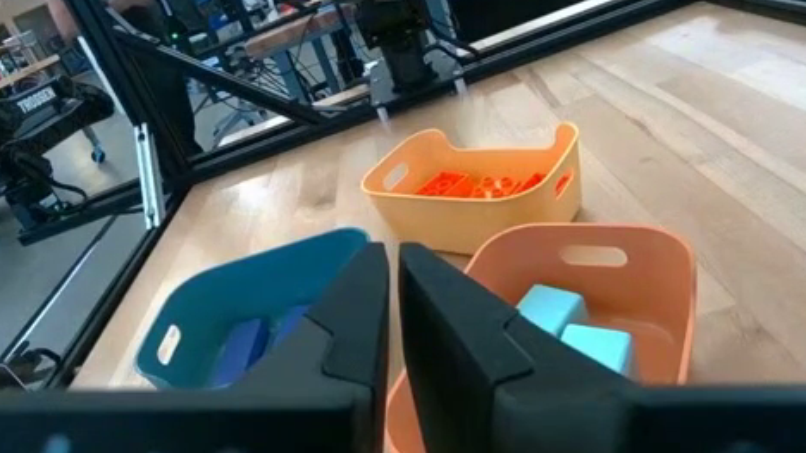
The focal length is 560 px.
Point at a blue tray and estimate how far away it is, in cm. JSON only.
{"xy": [271, 283], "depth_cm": 40.3}
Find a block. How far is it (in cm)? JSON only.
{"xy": [615, 338], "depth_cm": 24.8}
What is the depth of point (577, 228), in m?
0.289
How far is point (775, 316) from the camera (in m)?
0.265
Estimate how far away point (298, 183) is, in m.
0.651
